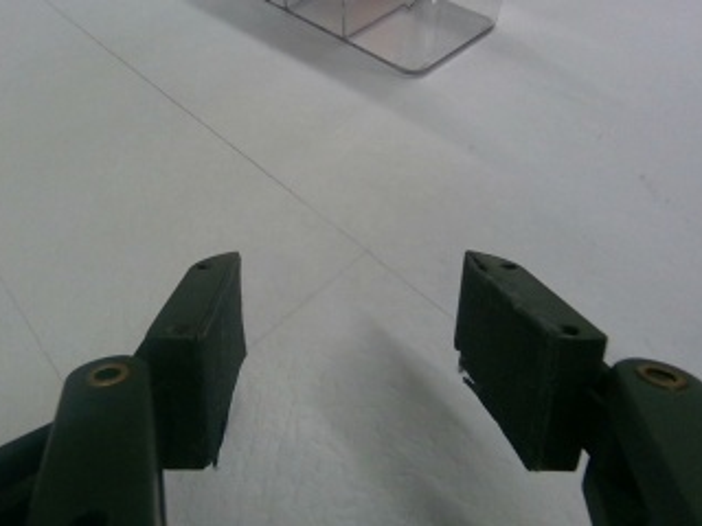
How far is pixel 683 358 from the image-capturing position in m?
0.133

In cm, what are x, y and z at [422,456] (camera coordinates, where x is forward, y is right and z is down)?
(11.8, 1.7, 4.7)

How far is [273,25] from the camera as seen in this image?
0.229 m

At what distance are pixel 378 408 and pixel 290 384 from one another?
0.079 feet

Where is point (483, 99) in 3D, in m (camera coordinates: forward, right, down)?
(0.193, 0.052, -0.065)

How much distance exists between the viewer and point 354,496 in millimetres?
113

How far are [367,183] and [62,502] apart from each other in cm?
13.9

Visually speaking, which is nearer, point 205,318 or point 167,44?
point 205,318

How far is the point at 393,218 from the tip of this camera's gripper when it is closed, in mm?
54

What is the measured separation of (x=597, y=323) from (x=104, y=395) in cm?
12.8

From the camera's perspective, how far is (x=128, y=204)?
0.539 feet

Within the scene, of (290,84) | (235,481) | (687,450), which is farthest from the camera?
(290,84)

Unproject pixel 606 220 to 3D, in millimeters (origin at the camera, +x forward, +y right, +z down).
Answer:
(159, 81, -14)

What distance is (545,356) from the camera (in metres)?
0.073

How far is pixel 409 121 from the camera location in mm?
187

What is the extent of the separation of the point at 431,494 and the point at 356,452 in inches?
0.77

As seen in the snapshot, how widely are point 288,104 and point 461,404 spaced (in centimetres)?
13.4

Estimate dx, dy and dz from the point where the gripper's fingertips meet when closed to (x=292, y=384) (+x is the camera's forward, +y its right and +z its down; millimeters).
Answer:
(15, -14, 26)

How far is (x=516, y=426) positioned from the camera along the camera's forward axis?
3.18 inches

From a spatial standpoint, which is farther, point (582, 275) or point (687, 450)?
point (582, 275)

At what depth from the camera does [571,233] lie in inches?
6.15

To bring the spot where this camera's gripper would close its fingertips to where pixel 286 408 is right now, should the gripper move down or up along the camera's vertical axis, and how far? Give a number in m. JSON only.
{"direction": "down", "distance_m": 0.032}

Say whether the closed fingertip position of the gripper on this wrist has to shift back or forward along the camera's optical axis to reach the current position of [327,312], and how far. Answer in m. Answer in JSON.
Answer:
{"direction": "forward", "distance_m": 0.027}

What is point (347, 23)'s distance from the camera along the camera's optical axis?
0.721 ft

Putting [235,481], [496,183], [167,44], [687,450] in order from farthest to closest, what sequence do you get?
[167,44] → [496,183] → [235,481] → [687,450]

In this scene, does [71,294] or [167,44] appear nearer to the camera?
[71,294]
